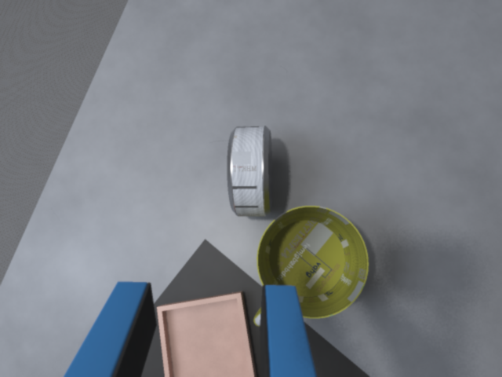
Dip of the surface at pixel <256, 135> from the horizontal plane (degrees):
35°
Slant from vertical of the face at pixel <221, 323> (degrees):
90°
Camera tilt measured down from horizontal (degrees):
78°
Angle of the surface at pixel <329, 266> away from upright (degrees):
90°
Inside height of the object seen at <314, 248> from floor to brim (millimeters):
71 millimeters
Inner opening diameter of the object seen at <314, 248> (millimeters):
87 millimeters
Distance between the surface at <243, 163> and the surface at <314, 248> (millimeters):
124 millimeters
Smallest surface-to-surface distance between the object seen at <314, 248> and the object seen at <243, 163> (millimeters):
11 millimeters
